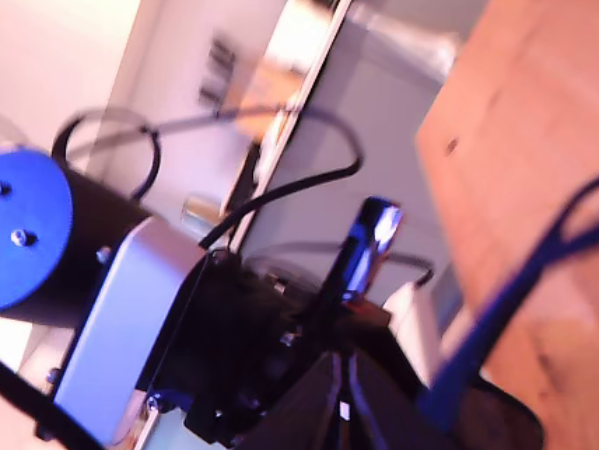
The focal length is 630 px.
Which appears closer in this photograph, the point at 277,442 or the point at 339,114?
the point at 277,442

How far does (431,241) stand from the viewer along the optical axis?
2326 millimetres

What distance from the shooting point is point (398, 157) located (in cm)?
223.1

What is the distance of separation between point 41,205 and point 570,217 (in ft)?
1.006

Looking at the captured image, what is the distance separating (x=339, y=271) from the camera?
259 mm

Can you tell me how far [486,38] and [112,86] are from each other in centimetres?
209.8

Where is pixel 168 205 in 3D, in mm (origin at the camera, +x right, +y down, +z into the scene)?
(-576, -86, 2832)

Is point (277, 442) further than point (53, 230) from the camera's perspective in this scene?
No

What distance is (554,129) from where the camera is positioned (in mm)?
468

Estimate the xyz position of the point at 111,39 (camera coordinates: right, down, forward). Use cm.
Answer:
(-73.3, -72.1, 254.8)

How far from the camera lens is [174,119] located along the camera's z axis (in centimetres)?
273.1

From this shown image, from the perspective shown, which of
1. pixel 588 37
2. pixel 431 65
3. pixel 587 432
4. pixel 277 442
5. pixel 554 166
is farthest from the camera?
pixel 431 65

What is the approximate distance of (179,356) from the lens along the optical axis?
0.847 ft

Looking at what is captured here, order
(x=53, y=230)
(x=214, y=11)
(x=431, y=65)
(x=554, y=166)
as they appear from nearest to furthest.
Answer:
(x=53, y=230), (x=554, y=166), (x=431, y=65), (x=214, y=11)

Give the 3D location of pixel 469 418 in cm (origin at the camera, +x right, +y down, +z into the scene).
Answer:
(7.5, 8.5, 27.3)

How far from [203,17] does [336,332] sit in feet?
8.331

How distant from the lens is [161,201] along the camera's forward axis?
111.44 inches

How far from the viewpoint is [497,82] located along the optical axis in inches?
25.78

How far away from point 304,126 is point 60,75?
41.94 inches

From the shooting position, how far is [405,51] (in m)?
2.108

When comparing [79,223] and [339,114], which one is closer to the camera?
[79,223]

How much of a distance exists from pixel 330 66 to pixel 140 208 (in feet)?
6.463

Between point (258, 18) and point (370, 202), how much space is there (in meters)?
2.472
